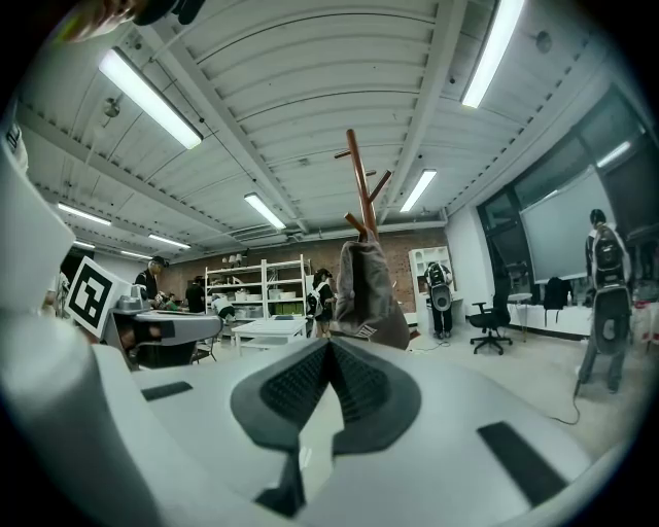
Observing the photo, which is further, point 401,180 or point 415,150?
point 401,180

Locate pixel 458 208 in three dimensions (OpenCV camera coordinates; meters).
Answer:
(2.887, -1.219, 2.865)

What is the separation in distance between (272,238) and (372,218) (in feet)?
11.895

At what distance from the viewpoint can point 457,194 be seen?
2672mm

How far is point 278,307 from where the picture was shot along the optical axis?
10.961ft

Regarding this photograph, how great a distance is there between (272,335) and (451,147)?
10.657 feet

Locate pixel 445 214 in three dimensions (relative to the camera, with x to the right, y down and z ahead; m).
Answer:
(2.785, -1.163, 3.243)

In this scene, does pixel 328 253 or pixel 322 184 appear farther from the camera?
pixel 328 253

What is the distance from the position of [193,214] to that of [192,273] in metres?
2.820

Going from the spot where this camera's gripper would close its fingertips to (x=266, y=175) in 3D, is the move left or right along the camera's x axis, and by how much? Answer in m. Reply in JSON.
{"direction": "left", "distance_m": 0.835}

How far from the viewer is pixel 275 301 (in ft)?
10.271

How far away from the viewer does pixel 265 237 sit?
3531mm

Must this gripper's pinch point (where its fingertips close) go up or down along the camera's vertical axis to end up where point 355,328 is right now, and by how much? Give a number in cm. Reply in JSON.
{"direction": "down", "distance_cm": 8.2}

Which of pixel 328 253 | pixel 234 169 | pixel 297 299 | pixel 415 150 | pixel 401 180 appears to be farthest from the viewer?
pixel 328 253

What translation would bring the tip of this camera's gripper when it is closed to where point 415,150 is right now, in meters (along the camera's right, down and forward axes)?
(1.001, -1.376, 1.382)

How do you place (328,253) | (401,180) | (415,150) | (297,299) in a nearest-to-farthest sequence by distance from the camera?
(415,150), (401,180), (297,299), (328,253)

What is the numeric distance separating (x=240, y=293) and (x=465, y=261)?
5.312 metres

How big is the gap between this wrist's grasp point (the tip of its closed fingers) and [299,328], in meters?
1.720

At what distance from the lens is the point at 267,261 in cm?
399.6

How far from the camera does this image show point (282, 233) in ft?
11.447

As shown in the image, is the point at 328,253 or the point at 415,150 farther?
the point at 328,253

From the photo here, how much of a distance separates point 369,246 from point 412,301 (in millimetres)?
3660

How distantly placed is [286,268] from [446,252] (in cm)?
391.3

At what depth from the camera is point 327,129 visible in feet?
4.525

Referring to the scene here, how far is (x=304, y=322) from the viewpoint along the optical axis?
6.142 feet

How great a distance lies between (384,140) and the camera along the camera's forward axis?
1.553m

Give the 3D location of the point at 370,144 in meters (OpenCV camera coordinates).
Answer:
(0.470, -1.439, 1.616)
